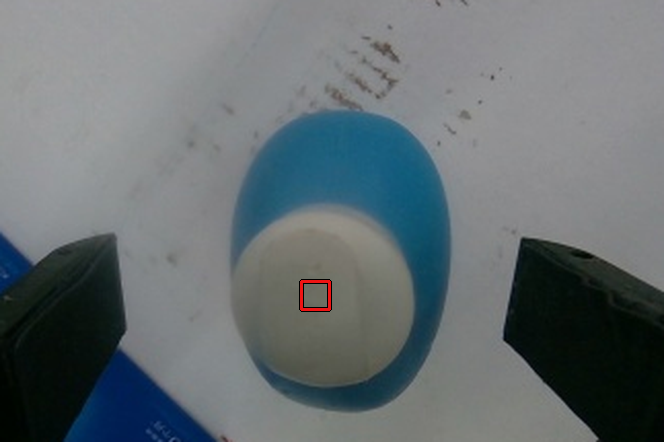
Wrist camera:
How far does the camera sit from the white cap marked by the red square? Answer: The camera is 6.9 cm from the white cap marked by the red square.
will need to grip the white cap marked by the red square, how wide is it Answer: 3.1 cm wide.
